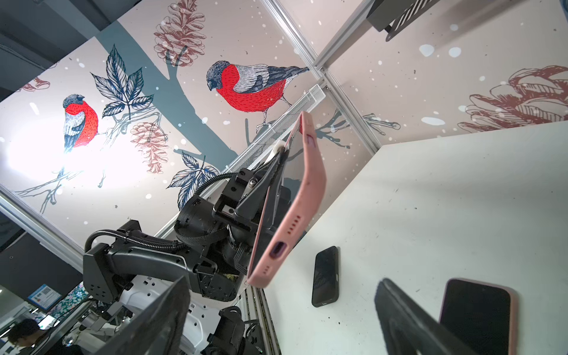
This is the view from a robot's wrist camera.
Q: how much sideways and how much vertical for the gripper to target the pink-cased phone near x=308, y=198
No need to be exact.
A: 1 cm right; 4 cm up
